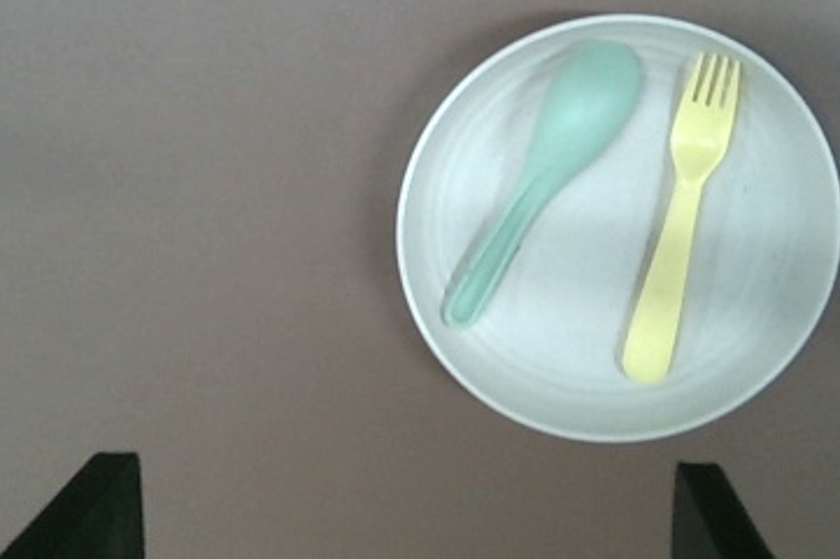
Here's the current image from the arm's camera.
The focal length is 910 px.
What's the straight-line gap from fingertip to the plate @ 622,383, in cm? 29.2 centimeters
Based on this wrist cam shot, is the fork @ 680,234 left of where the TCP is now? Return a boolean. false
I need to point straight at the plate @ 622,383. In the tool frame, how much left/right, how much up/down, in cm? right by 8.6 centimeters and down by 6.5 centimeters
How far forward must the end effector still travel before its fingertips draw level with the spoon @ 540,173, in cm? 24.5 centimeters
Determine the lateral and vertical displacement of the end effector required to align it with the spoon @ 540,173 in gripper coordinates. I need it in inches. right by 1.7 inches and up by 1.6 inches
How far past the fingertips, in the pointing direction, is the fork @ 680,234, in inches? 10.0 inches
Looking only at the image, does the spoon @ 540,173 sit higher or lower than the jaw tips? higher
